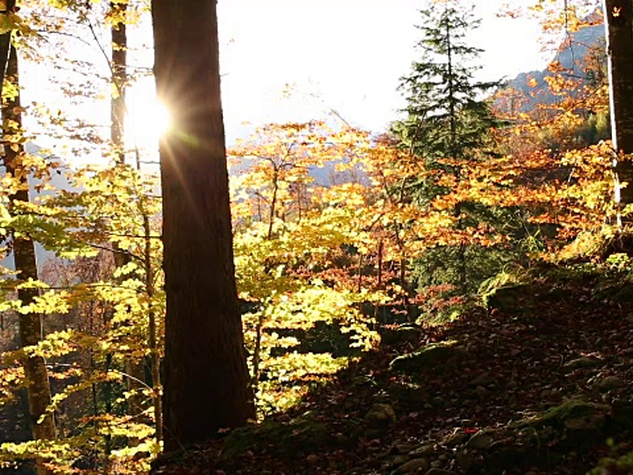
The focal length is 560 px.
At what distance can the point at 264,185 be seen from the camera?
356 inches

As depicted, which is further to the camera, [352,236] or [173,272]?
[352,236]

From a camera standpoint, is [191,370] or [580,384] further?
[191,370]

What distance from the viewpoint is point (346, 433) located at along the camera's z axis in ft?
13.9

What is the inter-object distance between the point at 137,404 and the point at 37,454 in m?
2.65

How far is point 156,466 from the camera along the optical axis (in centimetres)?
457

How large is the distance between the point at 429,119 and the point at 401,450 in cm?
1578

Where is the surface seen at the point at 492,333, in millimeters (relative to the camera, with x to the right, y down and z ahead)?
(1789, 972, 5614)

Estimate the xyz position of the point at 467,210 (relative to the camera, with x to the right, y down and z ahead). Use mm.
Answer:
(4654, -834, 17073)

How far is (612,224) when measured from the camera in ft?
26.4

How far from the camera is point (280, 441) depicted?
428cm

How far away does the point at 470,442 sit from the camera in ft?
10.3

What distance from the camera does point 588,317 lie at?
5594 mm

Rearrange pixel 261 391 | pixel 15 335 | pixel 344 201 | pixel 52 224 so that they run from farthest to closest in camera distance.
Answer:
pixel 15 335 > pixel 344 201 > pixel 261 391 > pixel 52 224

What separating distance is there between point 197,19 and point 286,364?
459 centimetres

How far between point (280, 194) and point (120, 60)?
4.47 m

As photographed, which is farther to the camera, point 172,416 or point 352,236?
point 352,236

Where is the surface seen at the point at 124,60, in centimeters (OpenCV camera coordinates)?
(-384, -356, 1161)

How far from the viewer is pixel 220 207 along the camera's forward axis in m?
5.16

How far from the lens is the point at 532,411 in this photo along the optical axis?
354 centimetres

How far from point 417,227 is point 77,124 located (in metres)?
7.66

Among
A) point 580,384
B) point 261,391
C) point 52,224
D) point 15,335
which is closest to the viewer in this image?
point 580,384

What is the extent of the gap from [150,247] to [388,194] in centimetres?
864
